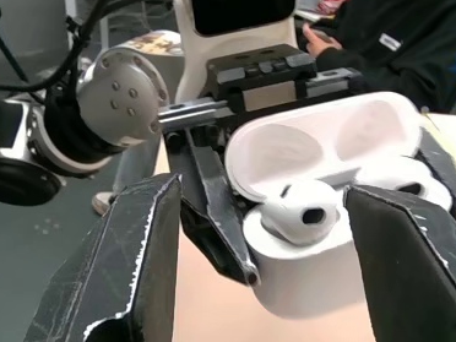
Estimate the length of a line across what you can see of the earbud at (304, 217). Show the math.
Real size ~ 1.6 cm
Endpoints: (287, 187), (318, 240)
Size in pixels = sqrt((318 - 287)**2 + (240 - 187)**2) = 61 px
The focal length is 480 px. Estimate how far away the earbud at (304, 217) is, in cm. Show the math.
Depth = focal length * real size / size in pixels = 480 * 1.6 / 61 = 12.6 cm
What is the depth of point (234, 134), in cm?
14.4
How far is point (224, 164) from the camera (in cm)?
14.6
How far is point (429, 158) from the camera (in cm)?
14.5
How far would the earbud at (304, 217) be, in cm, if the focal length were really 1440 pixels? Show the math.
Depth = focal length * real size / size in pixels = 1440 * 1.6 / 61 = 37.8 cm
